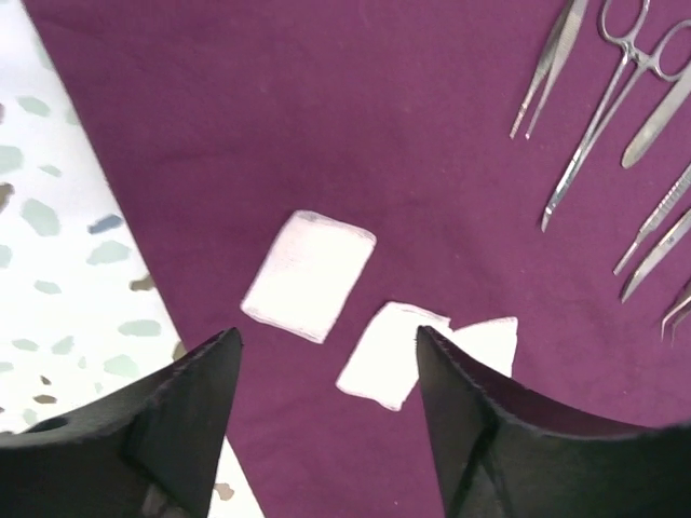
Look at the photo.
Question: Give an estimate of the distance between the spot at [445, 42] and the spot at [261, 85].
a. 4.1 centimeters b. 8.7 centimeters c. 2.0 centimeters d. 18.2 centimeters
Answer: b. 8.7 centimeters

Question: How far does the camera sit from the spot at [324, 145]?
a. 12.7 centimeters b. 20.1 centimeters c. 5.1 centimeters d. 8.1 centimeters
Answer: b. 20.1 centimeters

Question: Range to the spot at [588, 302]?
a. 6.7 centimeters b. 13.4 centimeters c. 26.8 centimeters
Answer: c. 26.8 centimeters

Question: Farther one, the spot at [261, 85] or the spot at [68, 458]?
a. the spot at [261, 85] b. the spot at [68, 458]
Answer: a. the spot at [261, 85]

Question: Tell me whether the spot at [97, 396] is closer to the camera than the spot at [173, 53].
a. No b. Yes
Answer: a. No

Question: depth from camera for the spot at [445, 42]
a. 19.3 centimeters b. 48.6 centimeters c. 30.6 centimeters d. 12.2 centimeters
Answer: a. 19.3 centimeters

